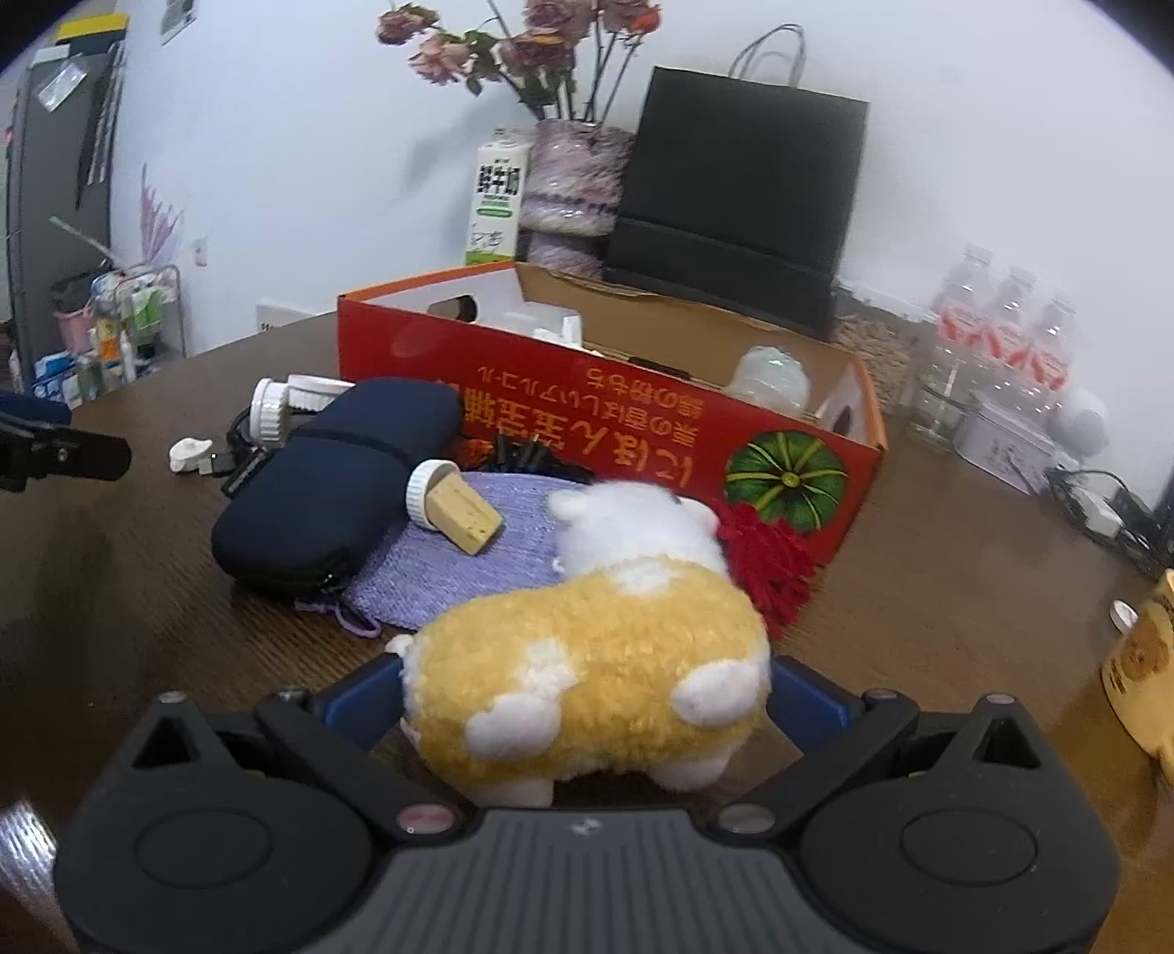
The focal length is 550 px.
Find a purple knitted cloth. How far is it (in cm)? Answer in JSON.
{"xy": [470, 566], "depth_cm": 22.1}
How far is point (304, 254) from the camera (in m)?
0.973
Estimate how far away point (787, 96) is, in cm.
40.5
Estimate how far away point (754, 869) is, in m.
0.047
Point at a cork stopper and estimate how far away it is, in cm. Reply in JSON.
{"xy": [456, 507], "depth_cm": 22.1}
